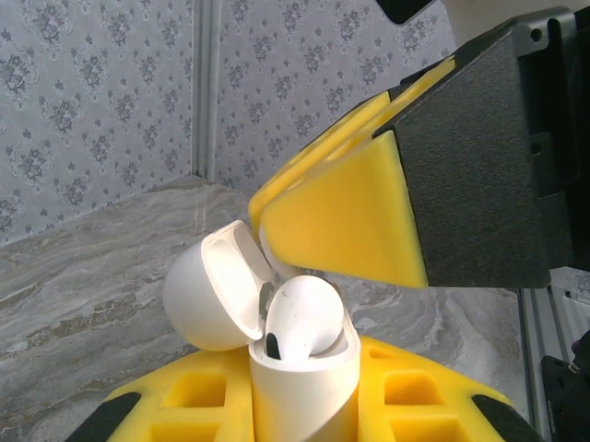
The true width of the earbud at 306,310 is 0.6 in.
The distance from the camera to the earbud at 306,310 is 2.6 in.
